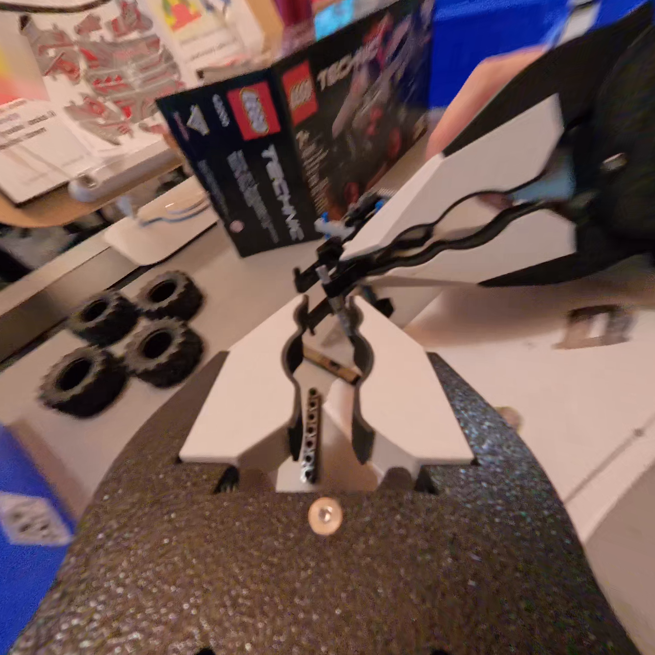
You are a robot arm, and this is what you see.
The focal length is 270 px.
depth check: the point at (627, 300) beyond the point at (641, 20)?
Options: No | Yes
Yes
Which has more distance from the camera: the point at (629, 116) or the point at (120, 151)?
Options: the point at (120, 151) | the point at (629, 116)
the point at (120, 151)
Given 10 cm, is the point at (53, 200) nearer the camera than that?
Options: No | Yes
No
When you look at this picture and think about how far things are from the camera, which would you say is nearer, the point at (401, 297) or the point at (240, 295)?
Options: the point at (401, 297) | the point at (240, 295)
the point at (401, 297)
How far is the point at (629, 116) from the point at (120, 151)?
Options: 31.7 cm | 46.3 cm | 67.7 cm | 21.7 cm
31.7 cm
